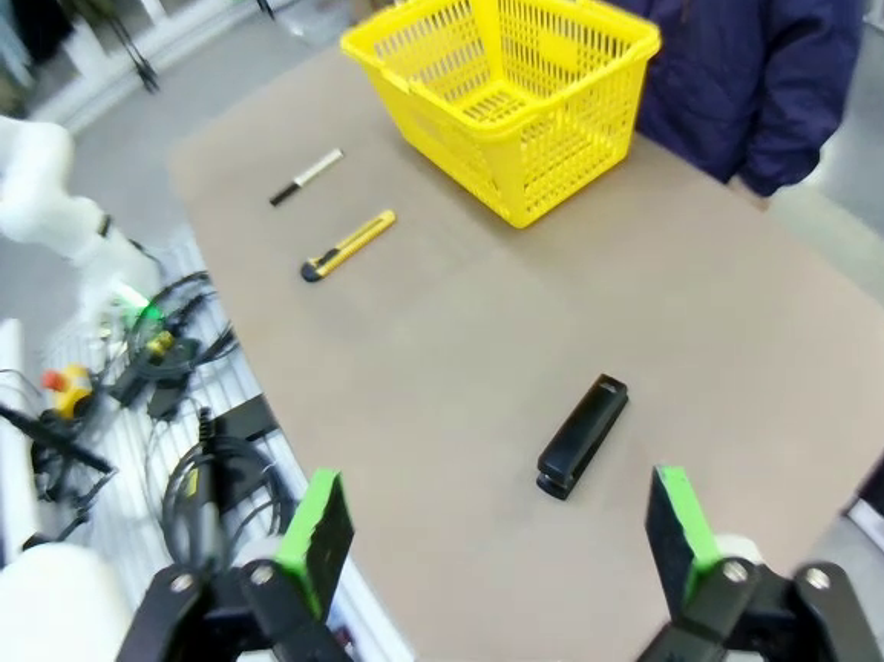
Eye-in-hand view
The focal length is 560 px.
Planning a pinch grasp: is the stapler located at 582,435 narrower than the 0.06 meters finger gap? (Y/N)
Y.

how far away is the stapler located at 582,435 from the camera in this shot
18.5 inches.

